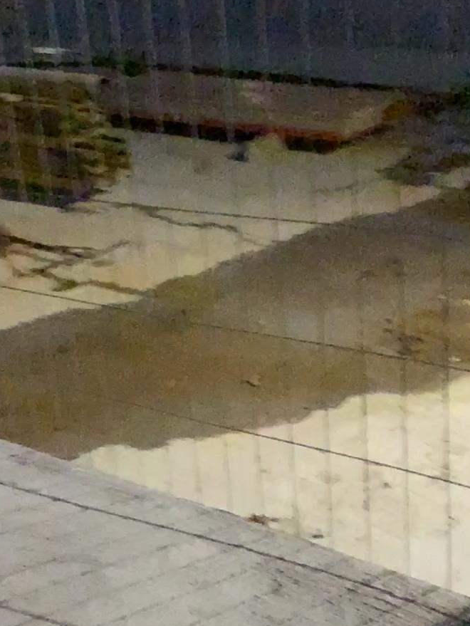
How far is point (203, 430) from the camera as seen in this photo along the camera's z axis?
12.8 ft

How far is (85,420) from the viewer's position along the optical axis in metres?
4.14

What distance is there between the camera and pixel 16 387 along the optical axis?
4.43 m

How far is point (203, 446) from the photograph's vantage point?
3781mm

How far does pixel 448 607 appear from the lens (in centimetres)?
244

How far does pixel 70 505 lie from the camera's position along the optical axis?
3022mm
